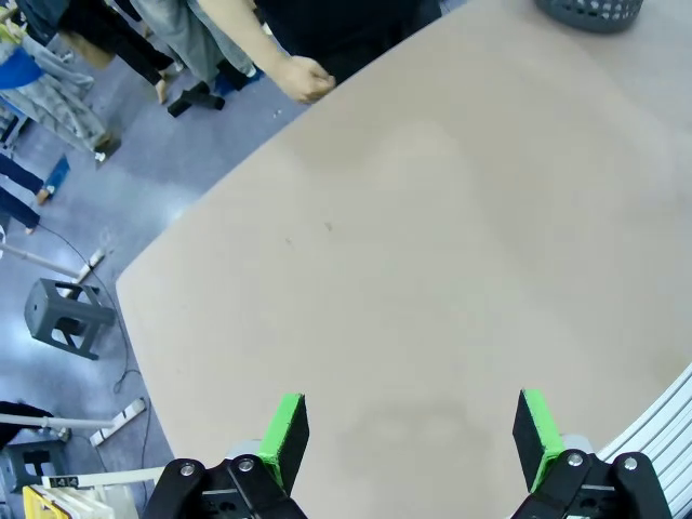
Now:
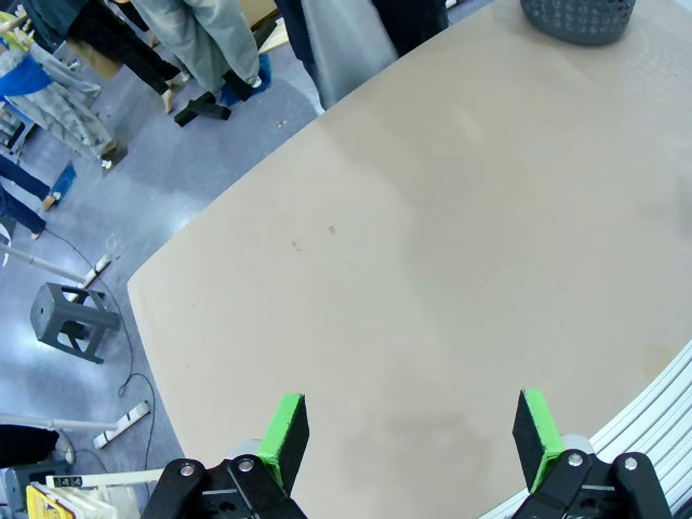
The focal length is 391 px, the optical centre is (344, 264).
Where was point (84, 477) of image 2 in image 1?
[80, 477]
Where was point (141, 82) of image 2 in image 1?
[134, 73]
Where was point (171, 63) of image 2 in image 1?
[164, 53]
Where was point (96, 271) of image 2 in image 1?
[90, 266]
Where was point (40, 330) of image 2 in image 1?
[34, 327]
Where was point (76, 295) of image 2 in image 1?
[70, 291]
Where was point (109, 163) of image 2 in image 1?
[103, 156]
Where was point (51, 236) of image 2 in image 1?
[44, 230]
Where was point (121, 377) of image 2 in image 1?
[117, 374]
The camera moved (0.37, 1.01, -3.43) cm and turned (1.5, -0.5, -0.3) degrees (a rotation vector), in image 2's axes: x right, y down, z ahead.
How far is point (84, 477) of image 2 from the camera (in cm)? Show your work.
In image 1: (80, 477)
Lens distortion: too large to triangulate
Estimated depth ≈ 112.1 cm
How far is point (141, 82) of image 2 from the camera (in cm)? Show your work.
In image 1: (134, 73)
Lens distortion: too large to triangulate
Estimated depth ≈ 261.0 cm
